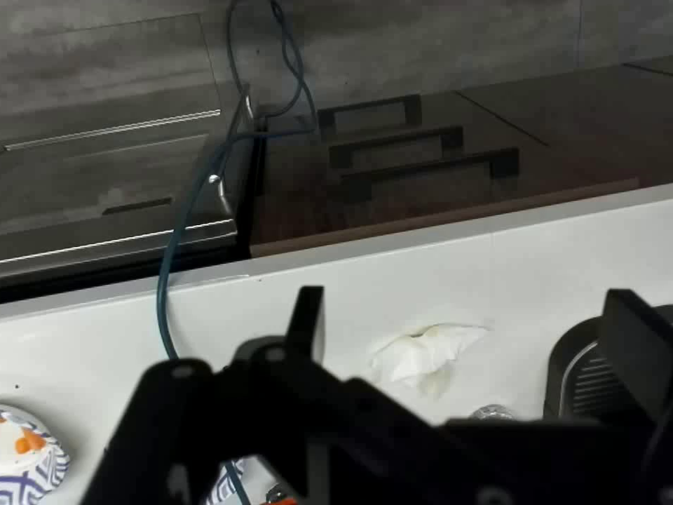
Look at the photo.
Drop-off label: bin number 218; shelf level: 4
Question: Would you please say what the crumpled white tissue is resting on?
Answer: The white countertop.

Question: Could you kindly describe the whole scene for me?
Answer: The view looks down over a white countertop, with dark cabinet fronts and a grey floor beyond it. A crumpled white tissue, a patterned dish with orange bits and a dark ridged object sit on the counter, while a cable hangs over its edge. Black gripper parts fill much of the bottom of the picture.

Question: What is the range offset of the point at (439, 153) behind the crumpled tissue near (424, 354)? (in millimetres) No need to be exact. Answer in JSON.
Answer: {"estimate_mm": 214}

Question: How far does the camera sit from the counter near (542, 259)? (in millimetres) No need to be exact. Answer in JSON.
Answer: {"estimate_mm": 545}

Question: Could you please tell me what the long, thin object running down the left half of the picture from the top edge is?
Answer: A dark blue-green cable.

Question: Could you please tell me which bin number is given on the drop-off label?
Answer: The bin number given is 218.

